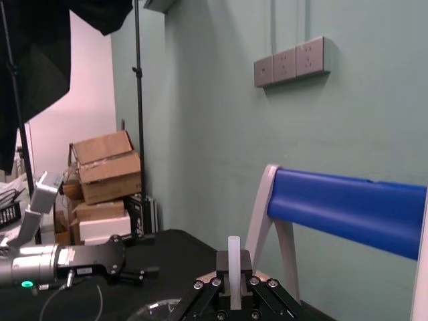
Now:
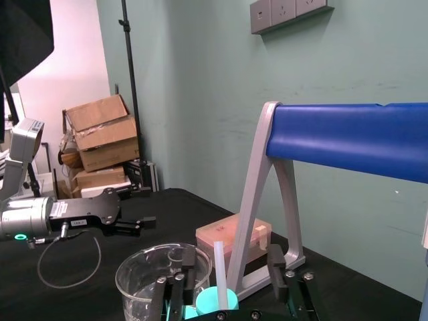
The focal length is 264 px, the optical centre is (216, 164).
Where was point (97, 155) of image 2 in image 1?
[99, 188]
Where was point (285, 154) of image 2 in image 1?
[285, 216]
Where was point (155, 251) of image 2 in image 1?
[159, 307]
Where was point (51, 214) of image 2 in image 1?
[58, 261]
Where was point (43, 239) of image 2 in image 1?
[47, 285]
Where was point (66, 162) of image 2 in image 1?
[67, 193]
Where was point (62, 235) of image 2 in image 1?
[68, 284]
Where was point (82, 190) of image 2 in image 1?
[81, 223]
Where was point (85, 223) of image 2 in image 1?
[90, 271]
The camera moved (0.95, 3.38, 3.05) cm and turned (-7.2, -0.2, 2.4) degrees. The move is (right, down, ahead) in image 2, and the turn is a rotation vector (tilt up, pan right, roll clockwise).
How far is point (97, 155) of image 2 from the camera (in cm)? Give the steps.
Same point in image 1: (99, 188)
Lens distortion: small
Without the rotation = (99, 188) rotated by (7.2, 0.2, -2.4) degrees = (101, 160)
Disparity in y = 160 - 155 = 5 px, too small to triangulate
Depth by eye ≈ 173.3 cm
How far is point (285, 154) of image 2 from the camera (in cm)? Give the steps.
Same point in image 1: (285, 216)
Lens distortion: small
Without the rotation = (285, 216) rotated by (7.2, 0.2, -2.4) degrees = (286, 179)
Disparity in y = 179 - 154 = 25 px
Pixels from centre = 179 - 164 = 15 px
Depth = (focal length · move down - pixels from centre · move ahead) / disparity = (264 · 3.38 - 15 · 3.05) / 25 = (892.32 - 45.75) / 25 = 846.57 / 25 = 33.9 cm
